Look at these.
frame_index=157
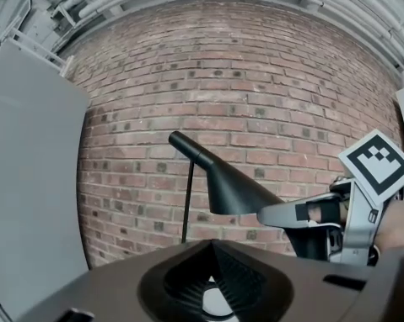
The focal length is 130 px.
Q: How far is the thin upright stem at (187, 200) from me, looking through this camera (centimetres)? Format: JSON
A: {"answer_cm": 30.9}
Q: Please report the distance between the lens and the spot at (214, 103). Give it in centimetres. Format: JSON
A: {"answer_cm": 47.8}
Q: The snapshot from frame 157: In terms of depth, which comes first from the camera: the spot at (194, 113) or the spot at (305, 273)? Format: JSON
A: {"answer": "spot at (305, 273)"}
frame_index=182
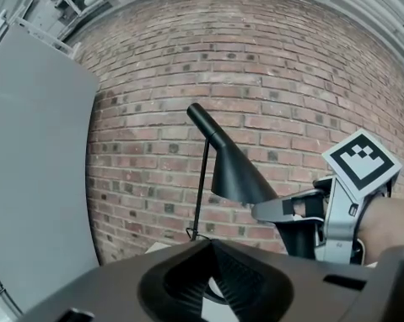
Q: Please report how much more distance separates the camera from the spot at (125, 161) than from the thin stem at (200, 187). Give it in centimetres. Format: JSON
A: {"answer_cm": 19.3}
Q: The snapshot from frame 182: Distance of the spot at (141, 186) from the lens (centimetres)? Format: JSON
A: {"answer_cm": 48.6}
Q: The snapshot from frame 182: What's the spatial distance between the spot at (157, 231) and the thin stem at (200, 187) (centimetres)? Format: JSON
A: {"answer_cm": 32.3}
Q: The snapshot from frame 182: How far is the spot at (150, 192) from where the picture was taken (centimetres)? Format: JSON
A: {"answer_cm": 47.7}
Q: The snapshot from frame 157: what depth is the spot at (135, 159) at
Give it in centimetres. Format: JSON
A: {"answer_cm": 48.8}
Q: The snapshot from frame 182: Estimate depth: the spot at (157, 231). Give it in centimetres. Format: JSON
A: {"answer_cm": 46.1}
